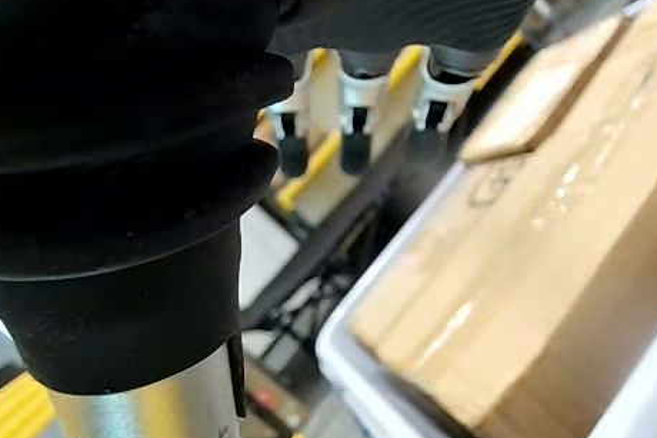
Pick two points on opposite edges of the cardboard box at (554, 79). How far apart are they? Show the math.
Real size: about 21.7 cm
Edges: (490, 159), (603, 20)
Apparent size = sqrt((603 - 490)^2 + (159 - 20)^2) = 179 px
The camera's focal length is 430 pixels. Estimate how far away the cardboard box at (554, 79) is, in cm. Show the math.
Depth = focal length * real size / apparent size = 430 * 21.7 / 179 = 52.1 cm
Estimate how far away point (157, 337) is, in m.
0.062
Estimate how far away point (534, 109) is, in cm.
48.5
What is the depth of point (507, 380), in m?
0.220
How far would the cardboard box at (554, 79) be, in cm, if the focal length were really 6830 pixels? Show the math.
Depth = focal length * real size / apparent size = 6830 * 21.7 / 179 = 828.0 cm
